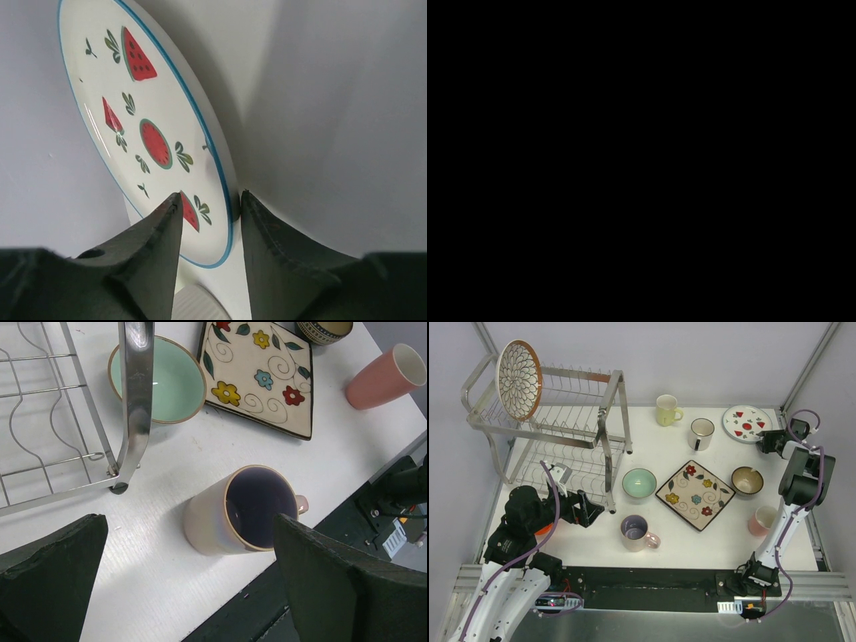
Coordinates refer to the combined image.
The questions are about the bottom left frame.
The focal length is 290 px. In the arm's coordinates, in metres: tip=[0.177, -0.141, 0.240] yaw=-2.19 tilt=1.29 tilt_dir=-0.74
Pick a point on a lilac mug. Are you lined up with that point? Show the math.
Lilac mug: pixel (243, 512)
Where the gripper would land if lowered vertically: (119, 564)
Error right in the picture: about 0.145 m
Error up in the picture: about 0.068 m
Picture right, in the arm's axes = (cos(yaw), sin(yaw)) = (cos(-2.19), sin(-2.19)) = (-0.580, -0.814)
Picture up, in the arm's axes = (-sin(yaw), cos(yaw)) = (0.814, -0.580)
Move = error right * picture right + error up * picture up = 0.145 * (-0.580, -0.814) + 0.068 * (0.814, -0.580) = (-0.029, -0.157) m
Goal = tip + move = (0.177, -0.141) + (-0.029, -0.157) = (0.148, -0.298) m
Length of the move = sqrt((-0.029)^2 + (-0.157)^2) = 0.160 m
Lined up (within 0.02 m)? 0.160 >= 0.02, so no
